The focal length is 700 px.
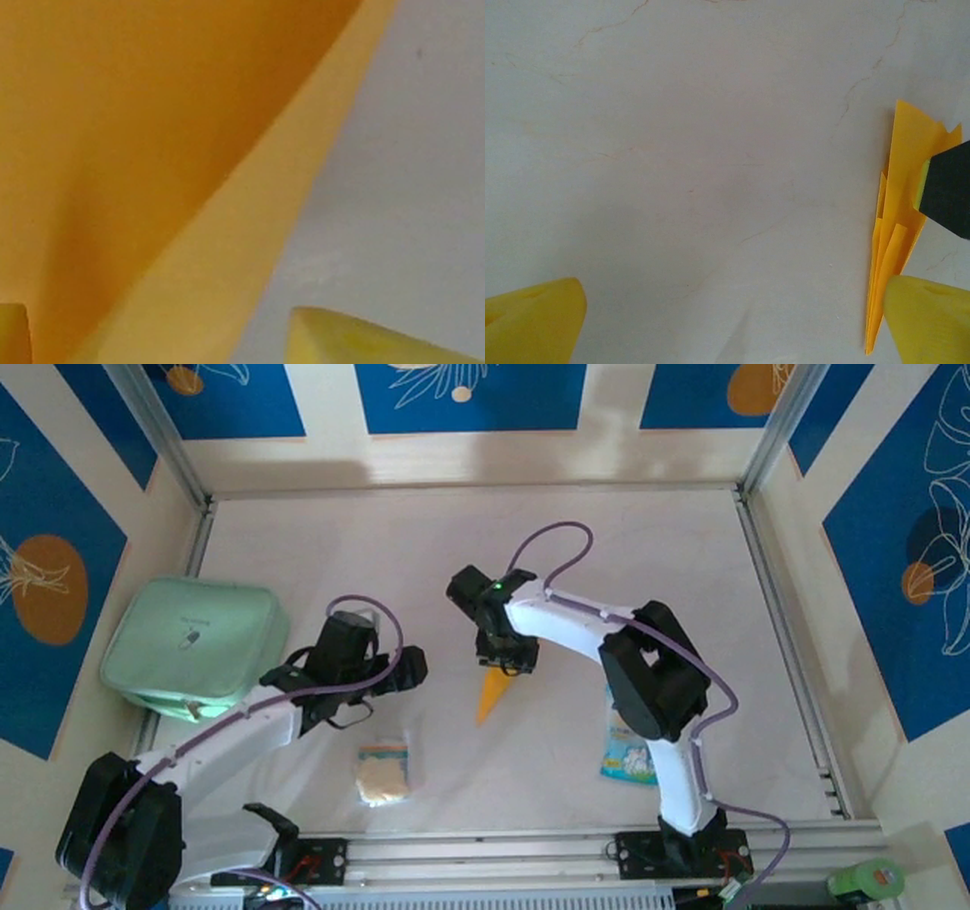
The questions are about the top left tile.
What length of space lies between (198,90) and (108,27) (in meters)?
0.016

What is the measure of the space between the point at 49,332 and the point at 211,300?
27mm

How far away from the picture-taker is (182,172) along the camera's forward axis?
108 millimetres

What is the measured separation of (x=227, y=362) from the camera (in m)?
0.126

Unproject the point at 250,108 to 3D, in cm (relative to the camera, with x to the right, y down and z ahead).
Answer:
(0.1, -1.1, 10.6)

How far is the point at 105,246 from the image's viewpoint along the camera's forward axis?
11.0cm

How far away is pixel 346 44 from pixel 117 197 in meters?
0.042

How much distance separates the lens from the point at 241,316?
120 millimetres

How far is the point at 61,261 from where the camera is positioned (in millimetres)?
110

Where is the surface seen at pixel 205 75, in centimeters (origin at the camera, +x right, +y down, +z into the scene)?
(-0.5, -1.6, 10.3)

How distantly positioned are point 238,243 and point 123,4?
4.1cm

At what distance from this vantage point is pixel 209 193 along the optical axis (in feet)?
0.359

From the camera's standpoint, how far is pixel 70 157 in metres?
0.105

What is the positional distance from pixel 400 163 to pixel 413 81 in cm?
1.4

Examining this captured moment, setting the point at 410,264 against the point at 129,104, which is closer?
the point at 129,104

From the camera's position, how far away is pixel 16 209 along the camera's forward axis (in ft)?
0.349

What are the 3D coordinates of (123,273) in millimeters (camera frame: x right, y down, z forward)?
(-19, 14, 111)

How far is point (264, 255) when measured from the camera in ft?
0.378

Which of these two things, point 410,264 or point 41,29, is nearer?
point 41,29

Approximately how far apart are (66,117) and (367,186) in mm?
49
